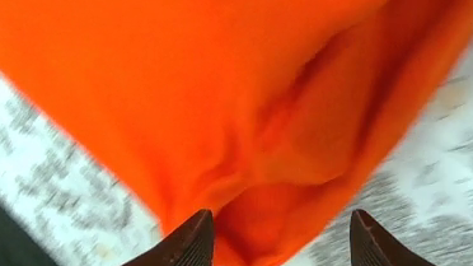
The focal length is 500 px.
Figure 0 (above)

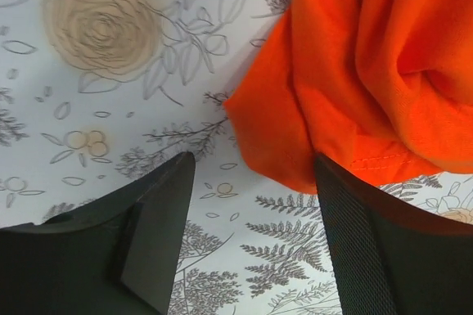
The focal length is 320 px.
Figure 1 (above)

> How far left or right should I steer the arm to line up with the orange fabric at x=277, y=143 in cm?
right by 1.2 cm
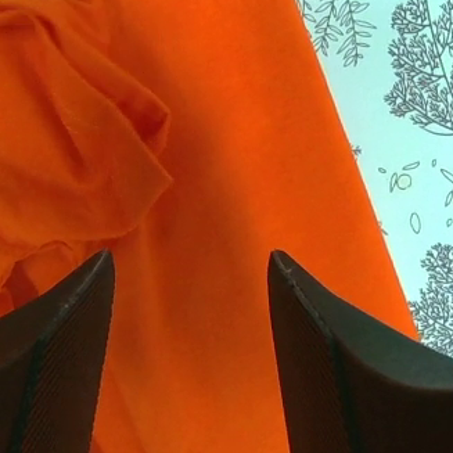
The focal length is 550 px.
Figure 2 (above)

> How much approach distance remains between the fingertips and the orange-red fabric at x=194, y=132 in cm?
5.8 cm
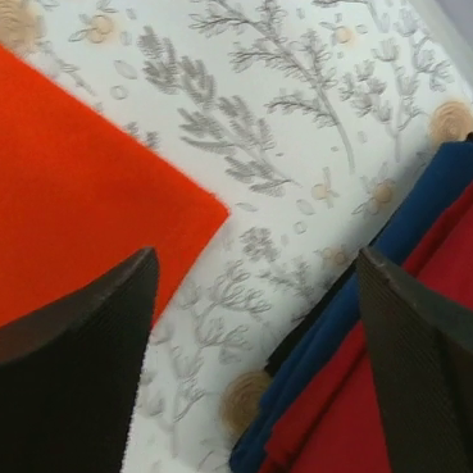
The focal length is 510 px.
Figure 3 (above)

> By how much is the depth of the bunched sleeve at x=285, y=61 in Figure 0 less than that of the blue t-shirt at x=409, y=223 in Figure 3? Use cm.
9.4 cm
